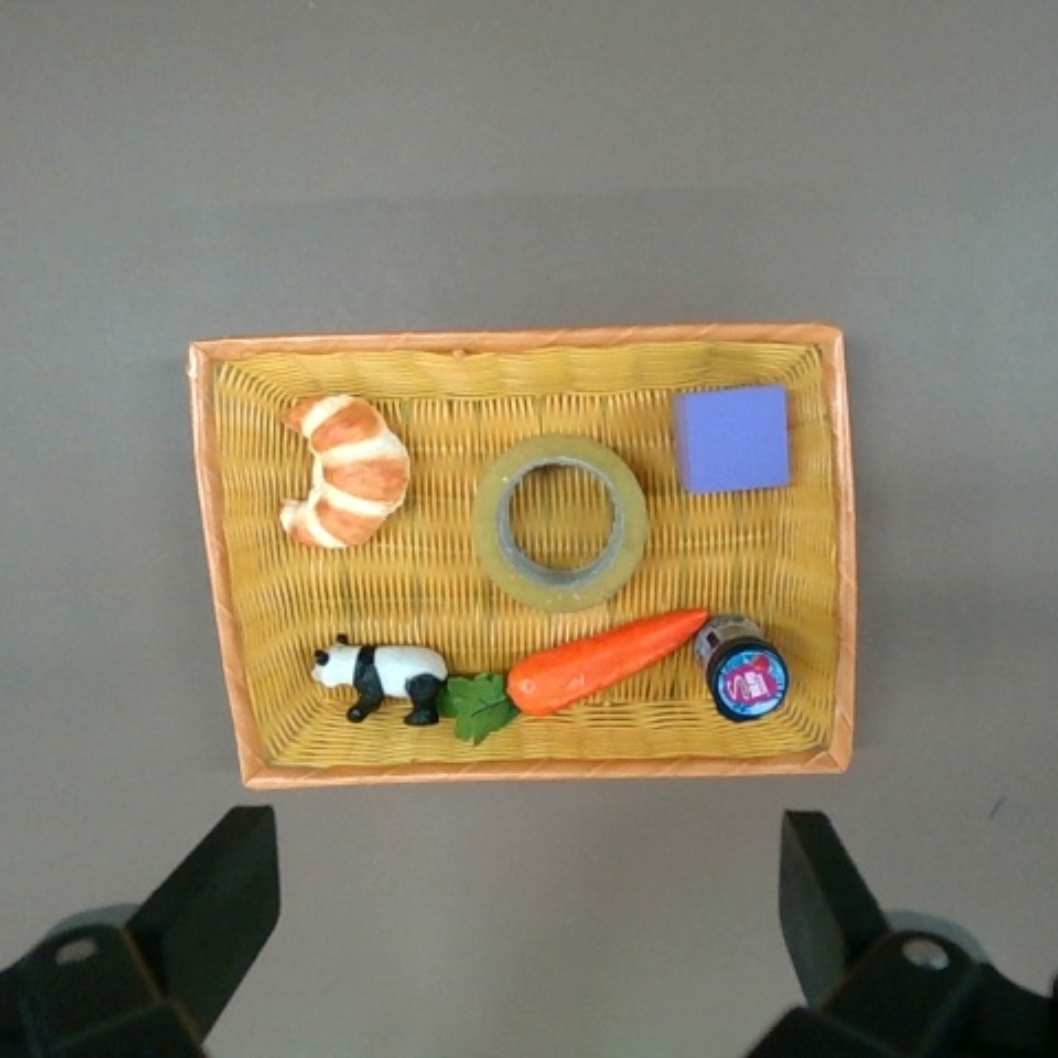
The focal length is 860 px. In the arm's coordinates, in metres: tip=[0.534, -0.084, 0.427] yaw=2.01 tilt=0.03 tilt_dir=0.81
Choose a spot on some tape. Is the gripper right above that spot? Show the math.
Tape: at (538, 585)
Going straight down, the gripper lands at: (562, 559)
Error right in the picture: about -0.014 m
Error up in the picture: about -0.011 m
Picture right, in the arm's axes = (cos(yaw), sin(yaw)) = (cos(2.01), sin(2.01)) = (-0.425, 0.905)
Picture up, in the arm's axes = (-sin(yaw), cos(yaw)) = (-0.905, -0.425)
Move = error right * picture right + error up * picture up = -0.014 * (-0.425, 0.905) + (-0.011) * (-0.905, -0.425) = (0.016, -0.008) m
Goal = tip + move = (0.534, -0.084) + (0.016, -0.008) = (0.550, -0.092) m
Length of the move = sqrt(0.016^2 + (-0.008)^2) = 0.018 m
Lined up (within 0.02 m)? 0.018 < 0.02, so yes
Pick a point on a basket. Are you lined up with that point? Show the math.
Basket: at (768, 556)
Going straight down, the gripper lands at: (562, 559)
Error right in the picture: about 0.141 m
Error up in the picture: about 0.000 m
Picture right, in the arm's axes = (cos(yaw), sin(yaw)) = (cos(2.01), sin(2.01)) = (-0.425, 0.905)
Picture up, in the arm's axes = (-sin(yaw), cos(yaw)) = (-0.905, -0.425)
Move = error right * picture right + error up * picture up = 0.141 * (-0.425, 0.905) + 0.000 * (-0.905, -0.425) = (-0.060, 0.128) m
Goal = tip + move = (0.534, -0.084) + (-0.060, 0.128) = (0.474, 0.044) m
Length of the move = sqrt((-0.060)^2 + 0.128^2) = 0.141 m
Lined up (within 0.02 m)? 0.141 >= 0.02, so no
